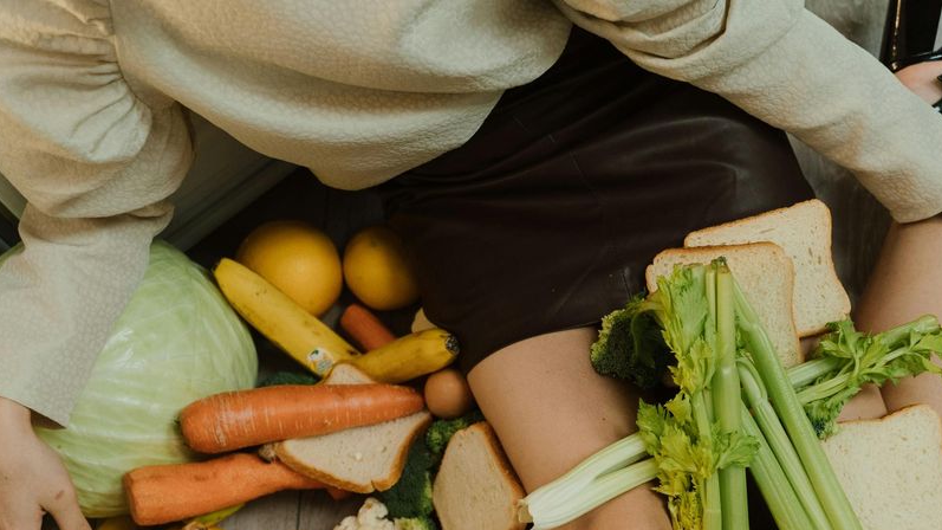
How wide must the gripper open to fit around the slice of white bread at (801,251)? Round it. Answer: About 10 cm.
Quick question, how long is the orange carrot at (290,413)? Round it. Answer: 18 cm, roughly.
How far is the slice of white bread at (801,251) from me, looking through this camera? Round it. Answer: Somewhere near 110 cm.
How wide must the gripper open to fit around the orange carrot at (290,413)? Round it. Answer: It measures about 4 cm.
Work out how far the orange carrot at (290,413) is from the camera's viewpoint. Round it. Answer: That's 117 cm.
